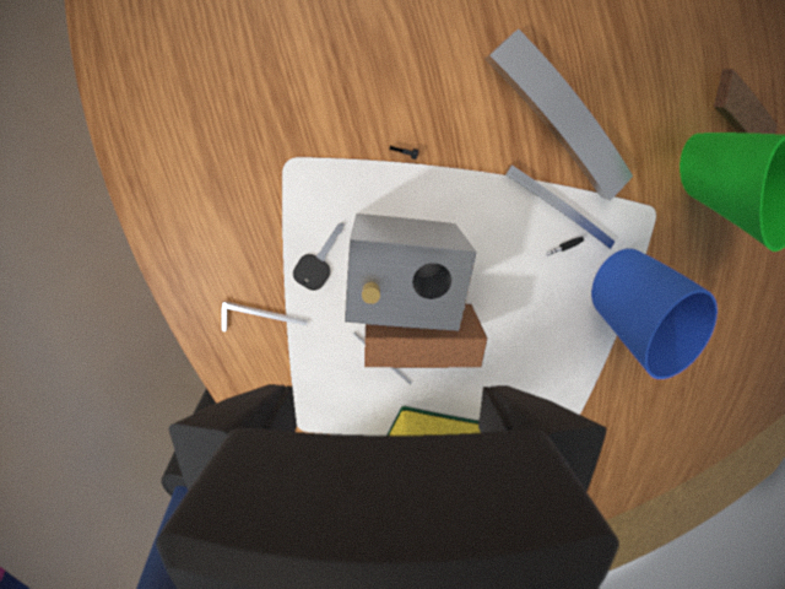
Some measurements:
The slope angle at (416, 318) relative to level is 0 degrees.
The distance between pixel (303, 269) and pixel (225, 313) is 8 cm.
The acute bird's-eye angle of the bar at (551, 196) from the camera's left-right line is 27 degrees.
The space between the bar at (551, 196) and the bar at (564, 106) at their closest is 2 cm.
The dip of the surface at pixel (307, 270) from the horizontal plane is 0 degrees.
